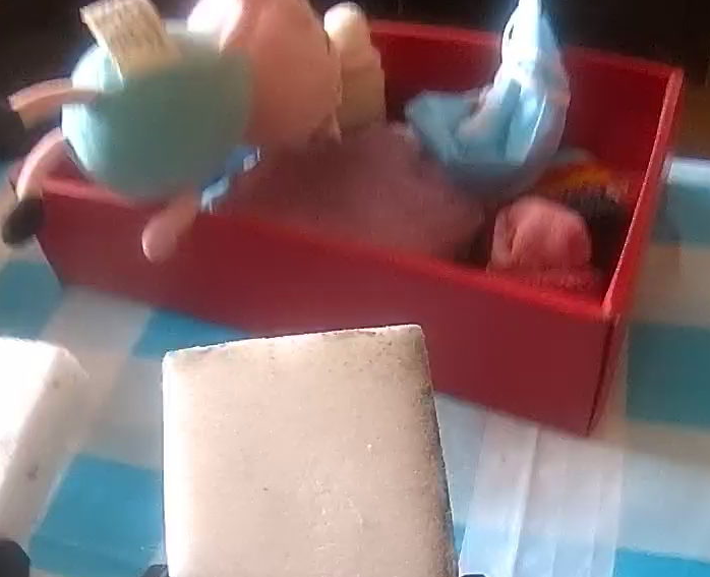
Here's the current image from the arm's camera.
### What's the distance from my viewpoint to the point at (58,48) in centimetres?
I'd say 72.7 cm.

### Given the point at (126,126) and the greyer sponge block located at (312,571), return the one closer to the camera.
The greyer sponge block located at (312,571) is closest.

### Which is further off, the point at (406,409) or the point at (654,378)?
The point at (654,378) lies farther out.

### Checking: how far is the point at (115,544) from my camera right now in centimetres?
Somewhere near 27.0 cm.

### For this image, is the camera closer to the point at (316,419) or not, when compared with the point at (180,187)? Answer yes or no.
yes

